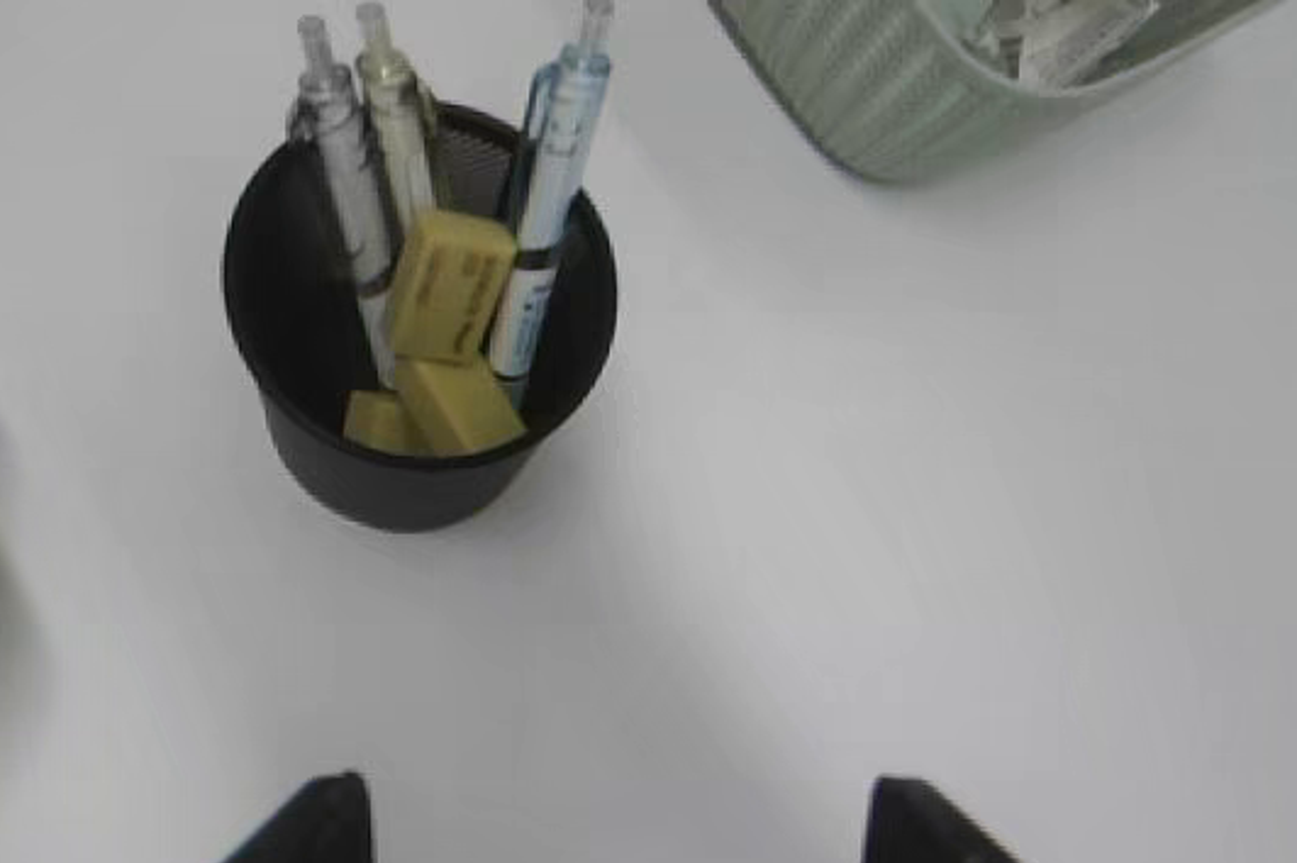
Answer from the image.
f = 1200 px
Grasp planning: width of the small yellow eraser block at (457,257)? 0.023 m
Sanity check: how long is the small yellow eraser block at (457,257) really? 0.033 m
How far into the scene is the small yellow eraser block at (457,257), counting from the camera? 0.260 m
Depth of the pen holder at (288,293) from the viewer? 0.270 m
